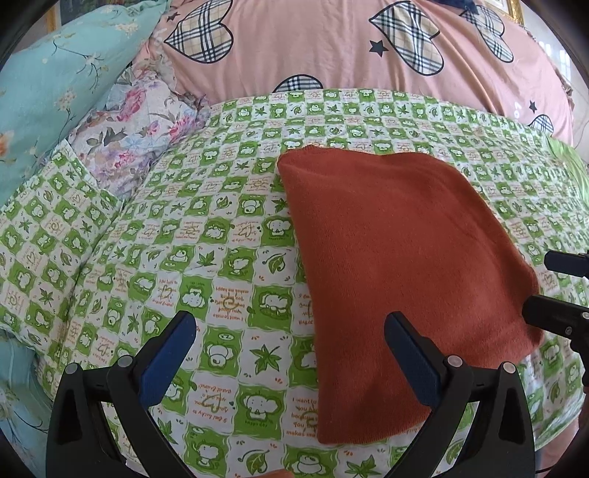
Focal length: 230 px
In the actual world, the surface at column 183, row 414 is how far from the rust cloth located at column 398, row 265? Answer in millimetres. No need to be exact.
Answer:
224 millimeters
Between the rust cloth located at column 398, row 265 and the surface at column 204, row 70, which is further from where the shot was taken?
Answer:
the surface at column 204, row 70
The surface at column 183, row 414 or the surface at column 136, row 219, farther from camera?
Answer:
the surface at column 136, row 219
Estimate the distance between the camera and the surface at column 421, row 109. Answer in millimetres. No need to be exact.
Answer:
393 millimeters
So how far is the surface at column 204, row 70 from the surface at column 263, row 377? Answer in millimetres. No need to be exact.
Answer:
645 millimeters
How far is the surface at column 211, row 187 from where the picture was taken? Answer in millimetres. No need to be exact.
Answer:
346 millimeters
